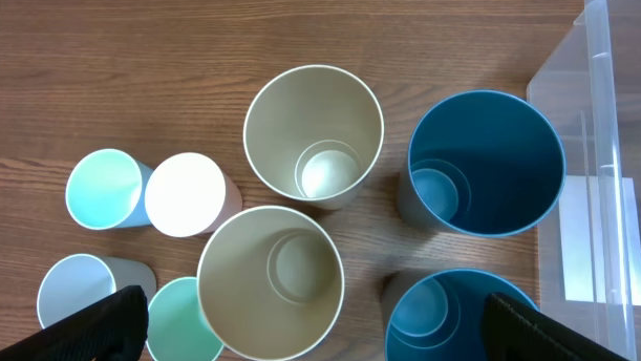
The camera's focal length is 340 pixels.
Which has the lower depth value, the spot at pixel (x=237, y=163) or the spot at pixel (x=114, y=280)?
The spot at pixel (x=114, y=280).
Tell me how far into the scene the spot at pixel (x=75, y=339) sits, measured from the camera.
6.7 cm.
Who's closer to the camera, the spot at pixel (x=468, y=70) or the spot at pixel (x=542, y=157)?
The spot at pixel (x=542, y=157).
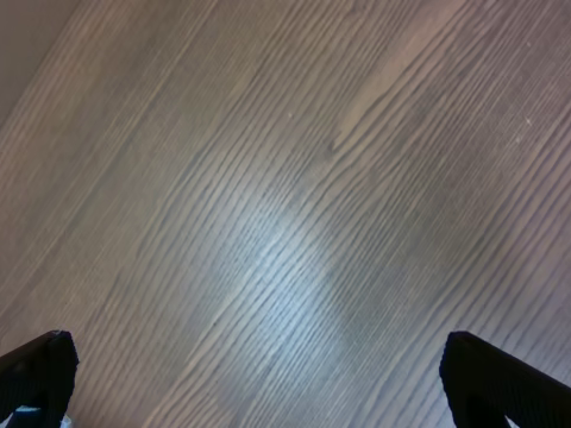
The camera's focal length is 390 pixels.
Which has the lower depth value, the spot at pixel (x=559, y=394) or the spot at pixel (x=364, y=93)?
The spot at pixel (x=559, y=394).
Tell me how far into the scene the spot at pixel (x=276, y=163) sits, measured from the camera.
40.8 cm.
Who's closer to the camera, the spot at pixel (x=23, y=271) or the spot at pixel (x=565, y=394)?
The spot at pixel (x=565, y=394).
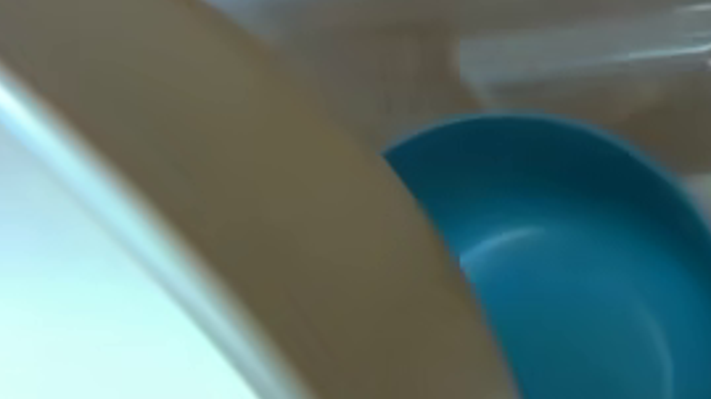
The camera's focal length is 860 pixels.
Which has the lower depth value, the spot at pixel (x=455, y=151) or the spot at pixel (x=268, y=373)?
The spot at pixel (x=268, y=373).
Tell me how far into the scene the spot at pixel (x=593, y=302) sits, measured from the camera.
28.0 cm.
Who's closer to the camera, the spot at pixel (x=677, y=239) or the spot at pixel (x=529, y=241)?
The spot at pixel (x=677, y=239).
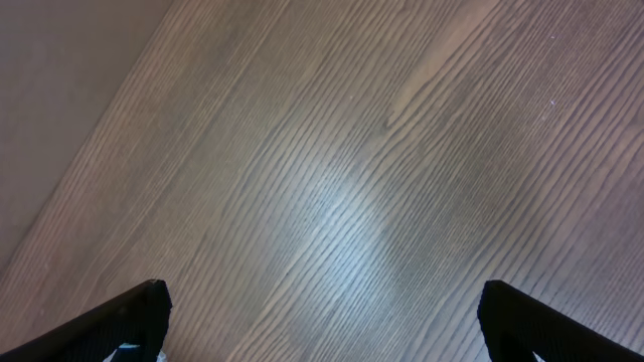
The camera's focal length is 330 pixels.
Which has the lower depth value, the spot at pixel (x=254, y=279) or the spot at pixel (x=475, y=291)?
The spot at pixel (x=475, y=291).
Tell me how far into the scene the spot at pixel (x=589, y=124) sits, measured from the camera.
34.7 cm.
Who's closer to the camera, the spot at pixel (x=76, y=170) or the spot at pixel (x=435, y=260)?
The spot at pixel (x=435, y=260).
